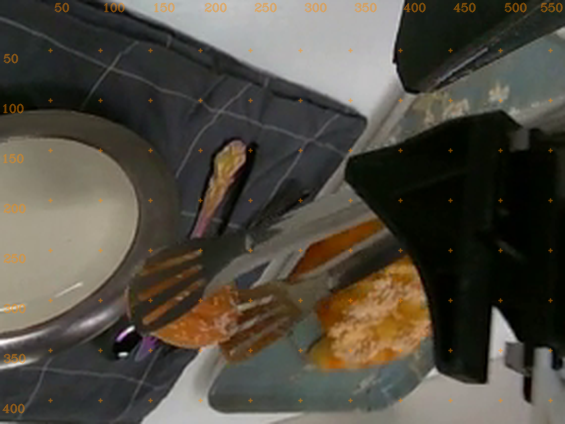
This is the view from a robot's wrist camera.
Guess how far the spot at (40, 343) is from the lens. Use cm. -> 55.8
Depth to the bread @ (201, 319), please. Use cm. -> 39.9
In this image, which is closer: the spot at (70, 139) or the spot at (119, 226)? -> spot at (70, 139)
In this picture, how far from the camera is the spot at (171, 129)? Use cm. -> 51.5
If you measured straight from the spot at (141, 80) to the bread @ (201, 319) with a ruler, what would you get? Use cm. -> 16.1
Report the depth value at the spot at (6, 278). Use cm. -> 51.5
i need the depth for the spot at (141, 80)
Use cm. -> 47.2
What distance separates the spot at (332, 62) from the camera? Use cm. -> 56.3
